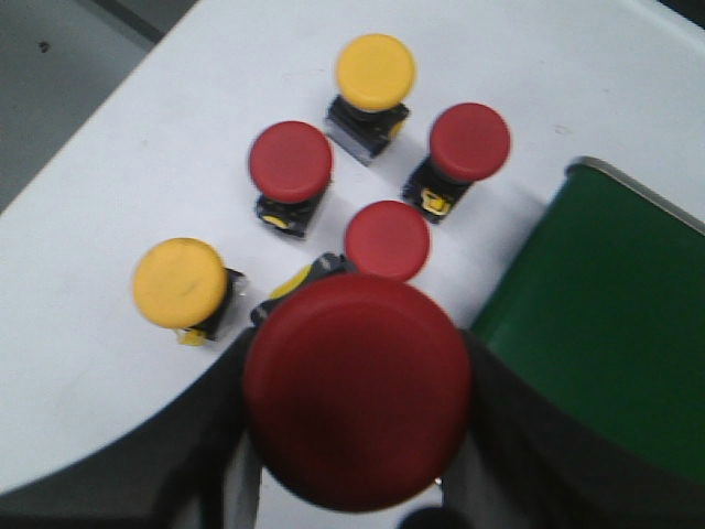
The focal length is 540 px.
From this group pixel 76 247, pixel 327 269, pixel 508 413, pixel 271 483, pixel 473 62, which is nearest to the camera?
pixel 508 413

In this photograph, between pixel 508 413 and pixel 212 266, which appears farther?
pixel 212 266

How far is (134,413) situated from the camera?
28.1 cm

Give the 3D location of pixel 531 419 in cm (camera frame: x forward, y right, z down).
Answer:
(8.1, 2.7, 2.7)

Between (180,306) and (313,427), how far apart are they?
0.145m

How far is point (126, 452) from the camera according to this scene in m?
0.070

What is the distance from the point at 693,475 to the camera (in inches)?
8.77

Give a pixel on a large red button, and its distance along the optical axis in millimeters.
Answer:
(356, 386), 93 millimeters

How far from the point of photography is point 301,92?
328 millimetres

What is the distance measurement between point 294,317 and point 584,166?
203mm

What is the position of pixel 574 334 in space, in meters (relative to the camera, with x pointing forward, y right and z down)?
(0.234, 0.095, 0.041)

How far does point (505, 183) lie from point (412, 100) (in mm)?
75

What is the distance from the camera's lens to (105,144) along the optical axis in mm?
313

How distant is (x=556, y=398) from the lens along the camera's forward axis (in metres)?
0.227

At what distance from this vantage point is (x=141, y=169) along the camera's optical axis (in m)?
0.311

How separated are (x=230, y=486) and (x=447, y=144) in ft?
0.620

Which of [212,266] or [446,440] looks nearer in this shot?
[446,440]

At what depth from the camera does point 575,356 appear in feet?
0.760
